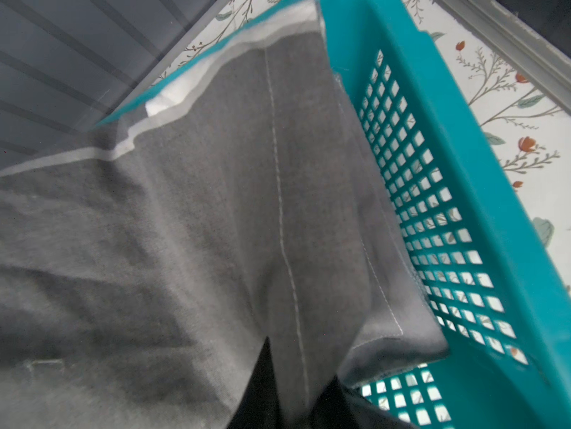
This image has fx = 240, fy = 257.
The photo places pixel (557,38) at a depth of 20.3 cm.
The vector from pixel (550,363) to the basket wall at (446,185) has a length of 7.5 cm.
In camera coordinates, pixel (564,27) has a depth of 19.5 cm.
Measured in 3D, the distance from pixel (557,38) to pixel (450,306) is 25.6 cm.
